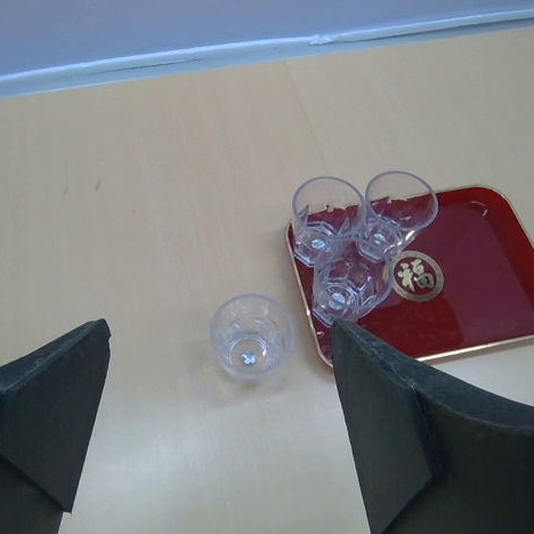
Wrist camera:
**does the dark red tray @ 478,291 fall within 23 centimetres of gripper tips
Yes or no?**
No

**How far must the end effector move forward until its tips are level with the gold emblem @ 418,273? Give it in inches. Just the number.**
7.8

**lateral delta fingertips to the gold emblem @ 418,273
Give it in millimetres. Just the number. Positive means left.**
-184

